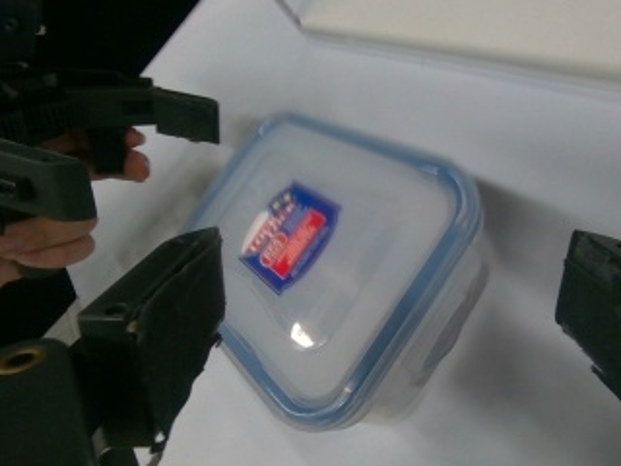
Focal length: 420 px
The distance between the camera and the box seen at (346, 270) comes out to 132 mm.
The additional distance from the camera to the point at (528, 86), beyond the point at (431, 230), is 58 mm.
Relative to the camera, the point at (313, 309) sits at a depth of 133 mm.
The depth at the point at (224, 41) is 391 mm.
